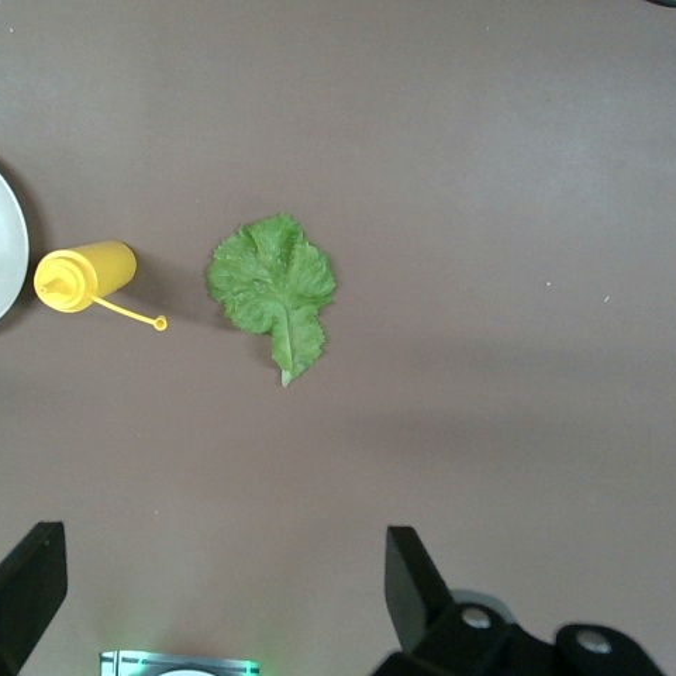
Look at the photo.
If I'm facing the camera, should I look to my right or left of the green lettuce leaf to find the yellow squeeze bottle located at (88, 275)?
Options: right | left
right
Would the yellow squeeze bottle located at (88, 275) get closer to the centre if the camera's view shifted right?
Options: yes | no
no
